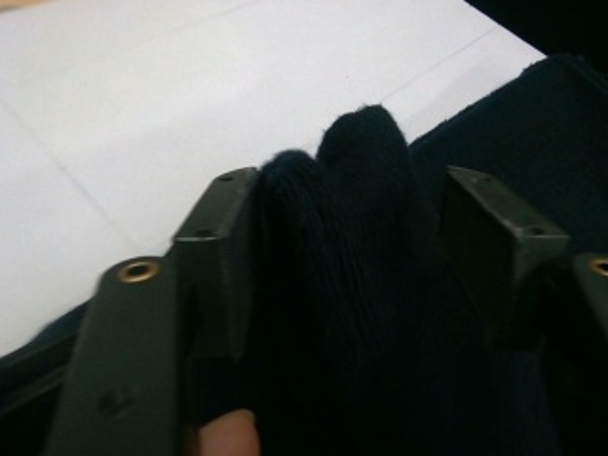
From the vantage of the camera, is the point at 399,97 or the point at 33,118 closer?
the point at 33,118

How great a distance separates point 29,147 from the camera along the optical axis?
0.176m

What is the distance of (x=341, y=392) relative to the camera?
0.110 metres

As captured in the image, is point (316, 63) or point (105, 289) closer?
point (105, 289)

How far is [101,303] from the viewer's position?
7.1cm

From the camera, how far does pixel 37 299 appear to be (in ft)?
0.470

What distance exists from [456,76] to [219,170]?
0.167 m

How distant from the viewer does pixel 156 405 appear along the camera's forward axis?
0.051m

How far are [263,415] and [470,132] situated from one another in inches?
6.37

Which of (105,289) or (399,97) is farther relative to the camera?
(399,97)

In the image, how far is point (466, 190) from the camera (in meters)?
0.096

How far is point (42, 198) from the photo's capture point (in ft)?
0.539

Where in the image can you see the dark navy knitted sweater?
[356, 236]

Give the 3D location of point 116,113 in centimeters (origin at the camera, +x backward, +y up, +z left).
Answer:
(-19.3, 5.3, 8.5)

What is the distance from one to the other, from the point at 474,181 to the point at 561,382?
50 millimetres

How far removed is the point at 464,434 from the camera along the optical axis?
11.8 cm

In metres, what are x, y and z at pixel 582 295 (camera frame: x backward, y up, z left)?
(-0.066, -0.011, -0.047)

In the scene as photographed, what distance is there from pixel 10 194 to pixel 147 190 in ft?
0.160
